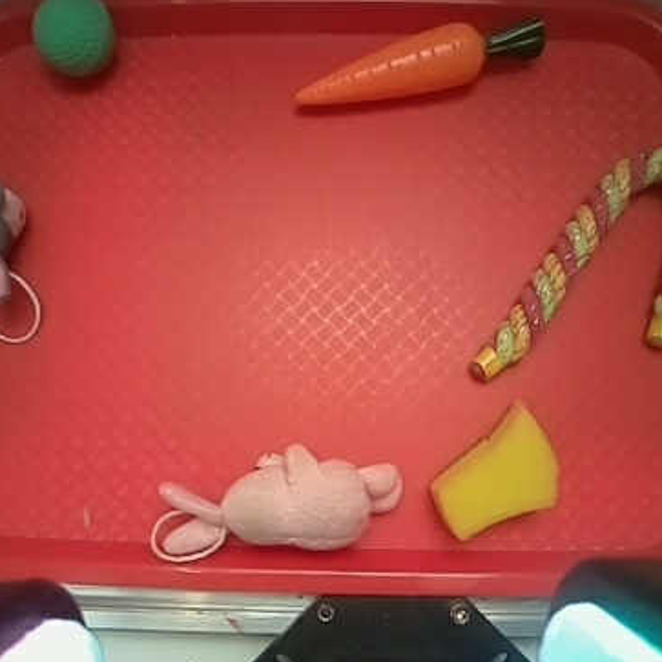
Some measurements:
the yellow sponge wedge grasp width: 0.04 m.
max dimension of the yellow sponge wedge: 0.06 m.
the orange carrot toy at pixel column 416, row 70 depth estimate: 0.31 m.
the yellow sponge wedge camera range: 0.29 m.
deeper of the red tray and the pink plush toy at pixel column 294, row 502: The red tray.
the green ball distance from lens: 0.31 m.
